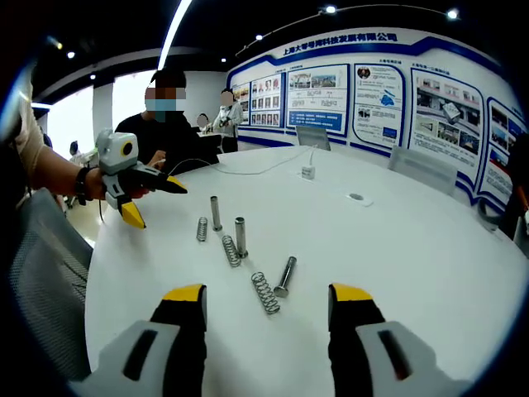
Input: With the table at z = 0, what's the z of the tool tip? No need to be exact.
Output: ~6 cm
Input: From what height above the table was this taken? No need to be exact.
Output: ~17 cm
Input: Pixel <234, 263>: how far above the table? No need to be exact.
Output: ~0 cm
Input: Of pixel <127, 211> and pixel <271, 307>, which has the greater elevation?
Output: Pixel <127, 211>
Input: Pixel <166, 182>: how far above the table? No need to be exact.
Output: ~7 cm
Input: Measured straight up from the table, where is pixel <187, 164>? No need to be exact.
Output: ~2 cm
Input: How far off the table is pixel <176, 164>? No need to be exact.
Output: ~3 cm
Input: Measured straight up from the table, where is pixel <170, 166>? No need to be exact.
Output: ~3 cm
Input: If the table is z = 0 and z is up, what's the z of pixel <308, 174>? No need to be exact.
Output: ~2 cm
